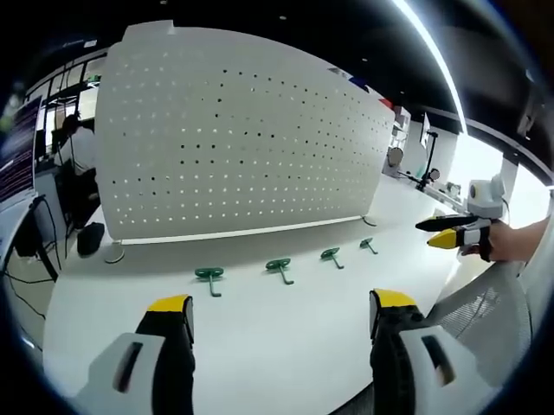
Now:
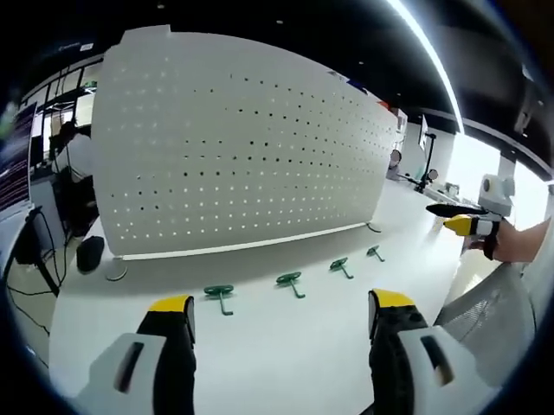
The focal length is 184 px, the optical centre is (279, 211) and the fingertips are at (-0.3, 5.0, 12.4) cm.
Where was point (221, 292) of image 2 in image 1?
[211, 274]
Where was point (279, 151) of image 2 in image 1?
[275, 143]
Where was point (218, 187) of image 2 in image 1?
[213, 175]
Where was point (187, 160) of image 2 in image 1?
[184, 149]
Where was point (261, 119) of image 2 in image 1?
[259, 112]
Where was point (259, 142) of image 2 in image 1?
[255, 133]
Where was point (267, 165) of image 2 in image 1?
[261, 156]
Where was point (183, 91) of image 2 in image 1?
[184, 84]
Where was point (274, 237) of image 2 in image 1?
[267, 225]
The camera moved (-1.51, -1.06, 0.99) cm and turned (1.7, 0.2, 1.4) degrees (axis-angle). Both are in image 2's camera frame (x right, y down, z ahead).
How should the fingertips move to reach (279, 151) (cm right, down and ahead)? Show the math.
Match in image 1: (275, 143)
Lens distortion: small
With the camera's turn undone = (275, 143) rotated by (-1.7, -0.2, -1.4) degrees = (273, 149)
Parallax in x = 273 - 279 = -6 px, too small to triangulate
Estimated depth ≈ 30.9 cm
Right of the camera ≈ -0.1 cm
Down from the camera ≈ -10.5 cm
Offset = (right, down, depth) - fingertips = (-0.1, -10.5, 30.9) - (-0.3, 5.0, 12.4) = (0.2, -15.5, 18.5) cm
If I closed now, would that point be between the fingertips? no
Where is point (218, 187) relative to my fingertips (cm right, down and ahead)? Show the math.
Match in image 1: (213, 175)
Lens distortion: small
With the camera's turn undone = (213, 175) rotated by (-1.7, -0.2, -1.4) degrees = (212, 182)
Parallax in x = 212 - 218 = -6 px, too small to triangulate
Estimated depth ≈ 28.5 cm
Right of the camera ≈ -10.0 cm
Down from the camera ≈ -4.0 cm
Offset = (right, down, depth) - fingertips = (-10.0, -4.0, 28.5) - (-0.3, 5.0, 12.4) = (-9.7, -9.0, 16.1) cm
If I closed now, would that point be between the fingertips? no
